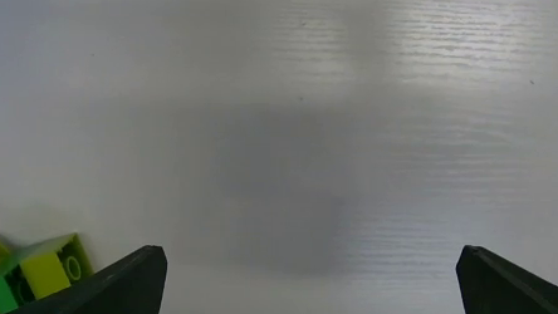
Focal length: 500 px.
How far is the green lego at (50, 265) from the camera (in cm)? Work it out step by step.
True size ≈ 3.2 cm
Edge pixels: (25, 276), (84, 251)
Size in pixels = √((84 - 25)² + (276 - 251)²) = 64 px
Depth = focal length × true size / size in pixels = 500 × 3.2 / 64 = 25.0 cm
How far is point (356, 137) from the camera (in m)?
0.248
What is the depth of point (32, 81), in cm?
25.5
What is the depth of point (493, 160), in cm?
24.5
